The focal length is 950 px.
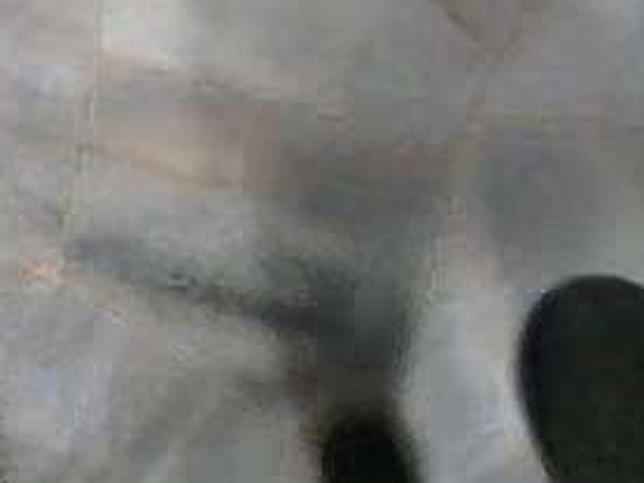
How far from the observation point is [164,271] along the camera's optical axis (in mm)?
696

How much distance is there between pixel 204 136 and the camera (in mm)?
709

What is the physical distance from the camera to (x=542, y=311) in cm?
10.7

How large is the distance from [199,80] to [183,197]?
0.091m

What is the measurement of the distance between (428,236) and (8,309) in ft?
1.037

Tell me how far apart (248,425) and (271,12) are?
0.310 meters

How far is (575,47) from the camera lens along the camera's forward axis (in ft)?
2.377

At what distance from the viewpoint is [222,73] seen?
2.349 feet

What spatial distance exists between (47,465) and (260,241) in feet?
0.749

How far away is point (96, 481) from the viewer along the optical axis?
2.216ft

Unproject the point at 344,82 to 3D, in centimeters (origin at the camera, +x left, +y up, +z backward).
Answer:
(-1.4, 11.8, -71.6)

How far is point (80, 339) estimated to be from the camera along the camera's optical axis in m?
0.688

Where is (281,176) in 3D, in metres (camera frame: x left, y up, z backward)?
(0.032, 0.049, -0.706)

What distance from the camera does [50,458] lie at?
0.676 m

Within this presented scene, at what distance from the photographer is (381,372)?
0.689m

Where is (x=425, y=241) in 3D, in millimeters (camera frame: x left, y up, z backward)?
(-72, 0, -702)

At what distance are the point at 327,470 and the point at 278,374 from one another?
75 millimetres

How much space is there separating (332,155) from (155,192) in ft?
0.442
